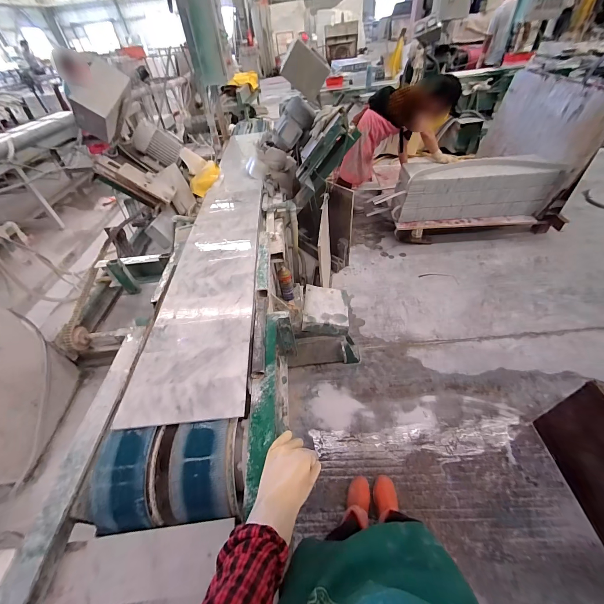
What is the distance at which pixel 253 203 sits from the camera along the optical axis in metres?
1.34

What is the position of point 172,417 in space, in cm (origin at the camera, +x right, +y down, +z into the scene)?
(-29.7, 26.6, 61.9)

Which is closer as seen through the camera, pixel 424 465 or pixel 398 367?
pixel 424 465

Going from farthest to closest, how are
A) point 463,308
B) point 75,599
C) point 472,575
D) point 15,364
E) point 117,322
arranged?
point 117,322 > point 463,308 > point 15,364 > point 472,575 > point 75,599

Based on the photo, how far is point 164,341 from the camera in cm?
77.6

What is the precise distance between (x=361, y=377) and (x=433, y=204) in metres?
1.38

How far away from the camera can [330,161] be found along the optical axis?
1.41m

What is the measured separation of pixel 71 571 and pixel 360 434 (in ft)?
3.34

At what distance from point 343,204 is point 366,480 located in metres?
1.56

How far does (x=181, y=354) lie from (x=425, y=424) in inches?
43.02

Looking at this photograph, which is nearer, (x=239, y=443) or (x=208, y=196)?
(x=239, y=443)

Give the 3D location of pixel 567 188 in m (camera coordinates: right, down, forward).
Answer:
(1.762, -0.756, 1.790)

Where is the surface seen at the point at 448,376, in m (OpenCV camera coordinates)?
(0.758, 0.384, 1.396)

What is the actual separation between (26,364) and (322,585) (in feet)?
4.92

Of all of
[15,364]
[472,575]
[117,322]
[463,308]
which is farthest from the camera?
[117,322]

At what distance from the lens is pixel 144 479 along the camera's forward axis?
1.831 feet

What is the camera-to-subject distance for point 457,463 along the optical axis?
111.3 centimetres

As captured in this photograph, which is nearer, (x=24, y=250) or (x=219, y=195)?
(x=219, y=195)

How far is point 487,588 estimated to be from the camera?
0.89m

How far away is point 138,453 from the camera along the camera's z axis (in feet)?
1.91

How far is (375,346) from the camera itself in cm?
157.1

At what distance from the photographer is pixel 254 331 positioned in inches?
30.46

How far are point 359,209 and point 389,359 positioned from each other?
5.703ft
